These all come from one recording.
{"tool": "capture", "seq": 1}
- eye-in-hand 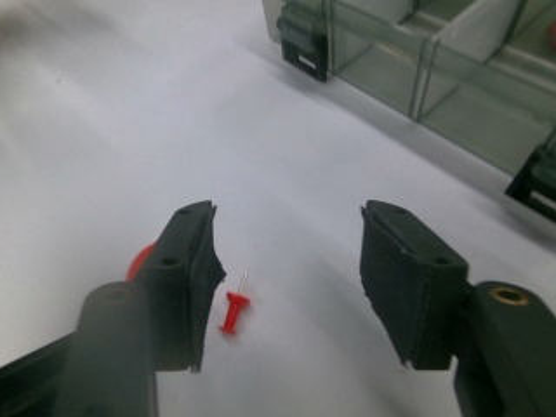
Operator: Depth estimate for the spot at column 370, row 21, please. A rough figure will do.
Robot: From where the picture was taken, the spot at column 370, row 21 is about 0.14 meters away.
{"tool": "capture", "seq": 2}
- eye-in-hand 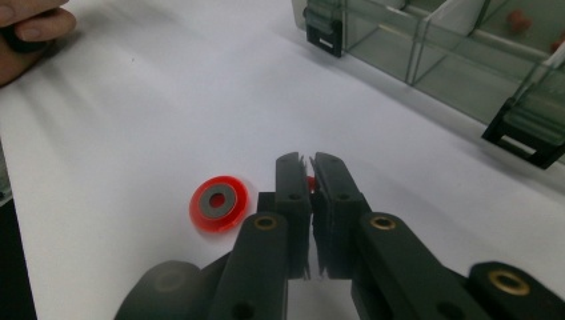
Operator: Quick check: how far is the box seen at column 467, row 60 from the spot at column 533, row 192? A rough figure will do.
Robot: distance from the box seen at column 467, row 60 to the spot at column 533, row 192 is roughly 0.06 meters
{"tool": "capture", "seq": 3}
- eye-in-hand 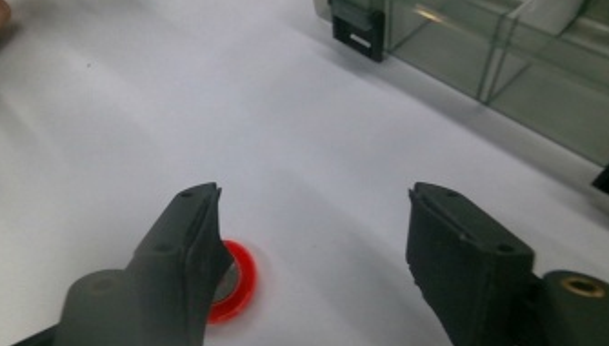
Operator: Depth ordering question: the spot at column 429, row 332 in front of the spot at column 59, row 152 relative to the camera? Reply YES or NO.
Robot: YES.
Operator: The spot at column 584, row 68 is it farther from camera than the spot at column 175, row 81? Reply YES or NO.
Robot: NO.
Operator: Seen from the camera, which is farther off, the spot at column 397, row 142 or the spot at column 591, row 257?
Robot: Of the spot at column 397, row 142 and the spot at column 591, row 257, the more remote from the camera is the spot at column 397, row 142.
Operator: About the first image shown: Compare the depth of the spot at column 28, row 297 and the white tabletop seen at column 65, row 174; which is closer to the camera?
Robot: Of the white tabletop seen at column 65, row 174 and the spot at column 28, row 297, the one nearer the lens is the spot at column 28, row 297.
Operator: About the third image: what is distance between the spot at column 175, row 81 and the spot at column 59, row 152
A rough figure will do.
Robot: From the spot at column 175, row 81 to the spot at column 59, row 152 it is 0.07 meters.
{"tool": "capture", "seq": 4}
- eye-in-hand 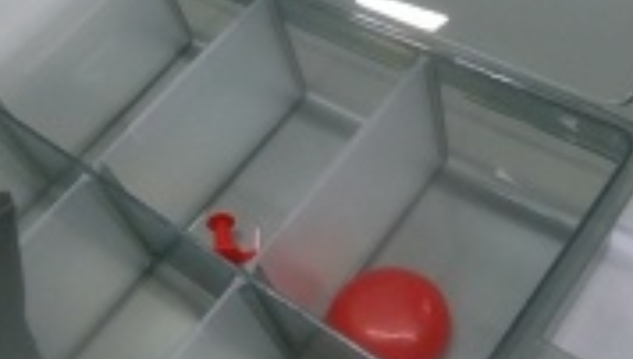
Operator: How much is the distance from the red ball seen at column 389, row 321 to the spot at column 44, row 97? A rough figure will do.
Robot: A string stretched from the red ball seen at column 389, row 321 to the spot at column 44, row 97 would measure 0.12 meters.
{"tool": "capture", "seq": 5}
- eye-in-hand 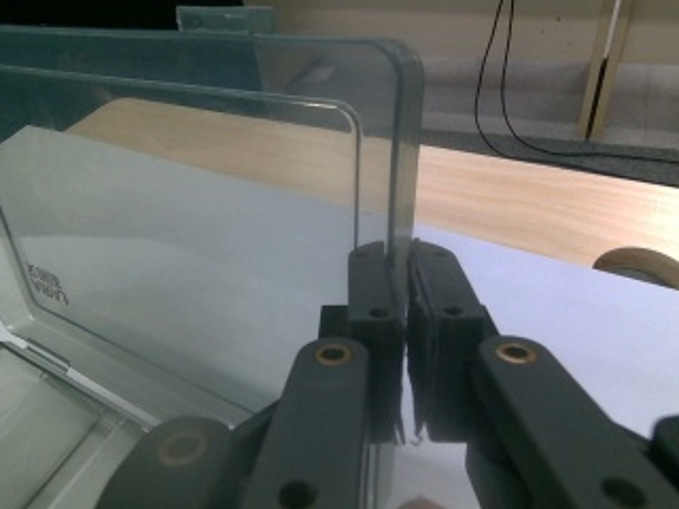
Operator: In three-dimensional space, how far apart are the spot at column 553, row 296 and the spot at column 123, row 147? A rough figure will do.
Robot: Straight-line distance, the spot at column 553, row 296 to the spot at column 123, row 147: 0.19 meters.
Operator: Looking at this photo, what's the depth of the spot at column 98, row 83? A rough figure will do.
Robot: The depth of the spot at column 98, row 83 is 0.13 meters.
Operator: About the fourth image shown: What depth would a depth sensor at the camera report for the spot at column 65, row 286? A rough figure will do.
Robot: Seen from the camera, the spot at column 65, row 286 lies at a depth of 0.18 meters.
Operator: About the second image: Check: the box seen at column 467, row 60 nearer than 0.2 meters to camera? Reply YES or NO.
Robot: YES.
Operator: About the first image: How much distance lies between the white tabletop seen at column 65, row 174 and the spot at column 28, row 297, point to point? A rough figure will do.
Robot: distance from the white tabletop seen at column 65, row 174 to the spot at column 28, row 297 is roughly 0.06 meters
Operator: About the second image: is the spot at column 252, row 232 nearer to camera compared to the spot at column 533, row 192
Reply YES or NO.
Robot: YES.
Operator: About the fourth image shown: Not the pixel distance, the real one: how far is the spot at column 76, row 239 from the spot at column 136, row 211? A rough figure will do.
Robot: The spot at column 76, row 239 and the spot at column 136, row 211 are 0.02 meters apart.
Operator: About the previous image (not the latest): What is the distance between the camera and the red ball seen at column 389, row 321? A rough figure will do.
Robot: The camera's distance to the red ball seen at column 389, row 321 comes out to 0.17 meters.
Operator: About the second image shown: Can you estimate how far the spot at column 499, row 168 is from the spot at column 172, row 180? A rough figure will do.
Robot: The actual distance between the spot at column 172, row 180 and the spot at column 499, row 168 is close to 0.16 meters.
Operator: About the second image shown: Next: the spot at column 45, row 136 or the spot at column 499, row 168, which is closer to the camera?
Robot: The nearer to the camera, of the spot at column 45, row 136 and the spot at column 499, row 168, is the spot at column 499, row 168.
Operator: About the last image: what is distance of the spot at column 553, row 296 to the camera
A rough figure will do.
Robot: Seen from the camera, the spot at column 553, row 296 lies at a depth of 0.22 meters.
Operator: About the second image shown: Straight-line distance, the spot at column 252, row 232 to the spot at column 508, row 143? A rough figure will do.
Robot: The 3D distance between the spot at column 252, row 232 and the spot at column 508, row 143 comes to 0.13 meters.
